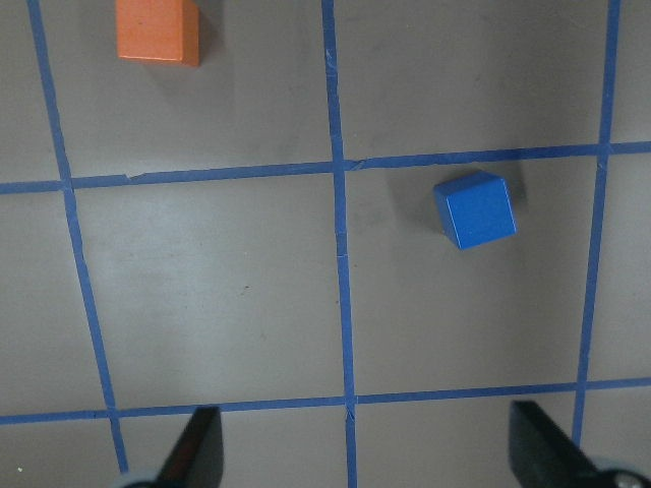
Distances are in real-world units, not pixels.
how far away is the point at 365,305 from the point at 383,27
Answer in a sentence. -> The segment joining the point at 383,27 and the point at 365,305 has a length of 0.248 m.
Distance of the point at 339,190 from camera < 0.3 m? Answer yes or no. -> No
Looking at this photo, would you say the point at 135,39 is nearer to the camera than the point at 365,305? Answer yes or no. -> Yes
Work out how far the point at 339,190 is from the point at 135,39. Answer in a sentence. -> The 3D distance between the point at 339,190 and the point at 135,39 comes to 0.200 m.
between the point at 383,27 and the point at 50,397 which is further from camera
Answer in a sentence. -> Seen from the camera, of the point at 383,27 and the point at 50,397 the further one is the point at 50,397.
